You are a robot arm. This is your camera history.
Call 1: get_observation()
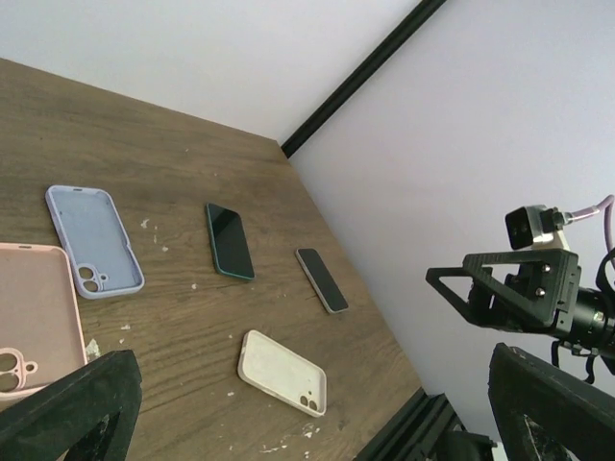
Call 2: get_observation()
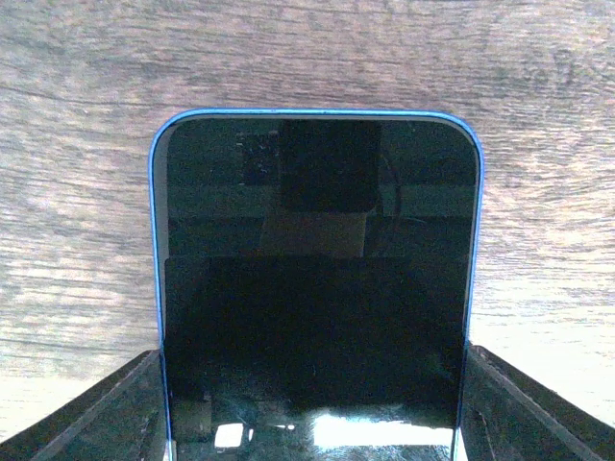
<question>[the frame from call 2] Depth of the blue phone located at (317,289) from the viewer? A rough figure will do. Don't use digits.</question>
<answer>eighty-seven millimetres</answer>
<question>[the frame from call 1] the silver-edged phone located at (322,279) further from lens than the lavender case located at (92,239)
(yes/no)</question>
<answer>yes</answer>
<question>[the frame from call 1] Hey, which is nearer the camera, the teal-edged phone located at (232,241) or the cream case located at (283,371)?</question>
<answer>the cream case</answer>
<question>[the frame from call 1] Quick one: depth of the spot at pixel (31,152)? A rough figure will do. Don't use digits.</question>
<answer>four hundred sixty-three millimetres</answer>
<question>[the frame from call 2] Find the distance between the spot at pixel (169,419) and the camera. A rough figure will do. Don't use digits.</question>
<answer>ninety-two millimetres</answer>
